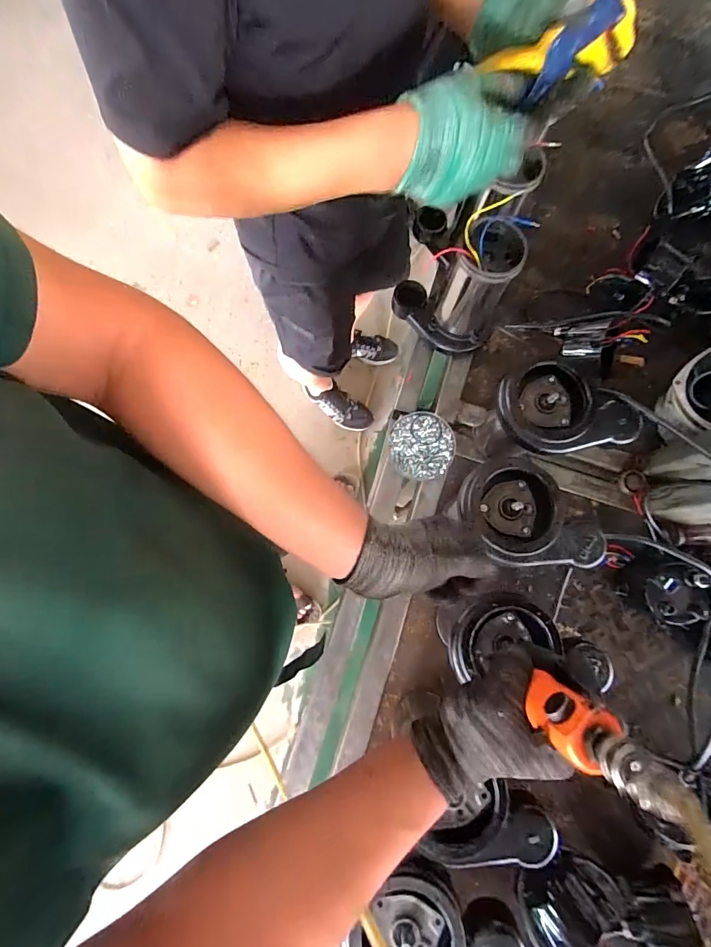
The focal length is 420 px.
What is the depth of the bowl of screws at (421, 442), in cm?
67.2
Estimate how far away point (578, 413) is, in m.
0.508
